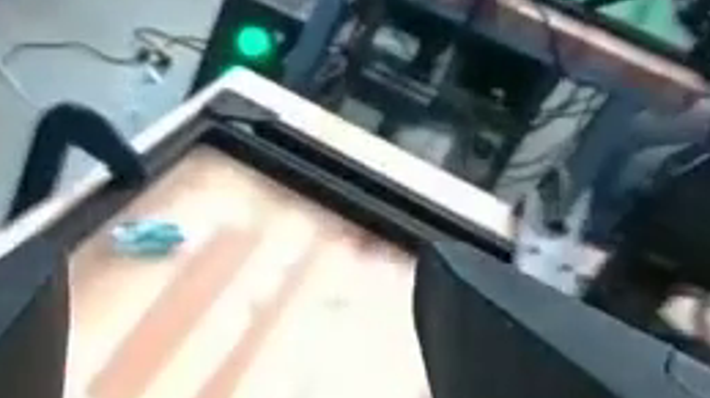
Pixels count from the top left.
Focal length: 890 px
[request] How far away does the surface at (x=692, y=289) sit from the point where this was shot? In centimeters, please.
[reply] I'd say 73.8 cm.
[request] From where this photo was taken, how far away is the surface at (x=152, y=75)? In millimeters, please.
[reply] Looks like 2787 mm.
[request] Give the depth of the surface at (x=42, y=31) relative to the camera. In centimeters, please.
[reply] About 273.1 cm from the camera.
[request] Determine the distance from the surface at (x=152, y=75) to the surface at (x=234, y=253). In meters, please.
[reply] Close to 2.247 m.
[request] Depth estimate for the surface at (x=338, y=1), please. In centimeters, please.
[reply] 180.7 cm.
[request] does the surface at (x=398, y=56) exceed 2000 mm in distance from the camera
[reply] yes
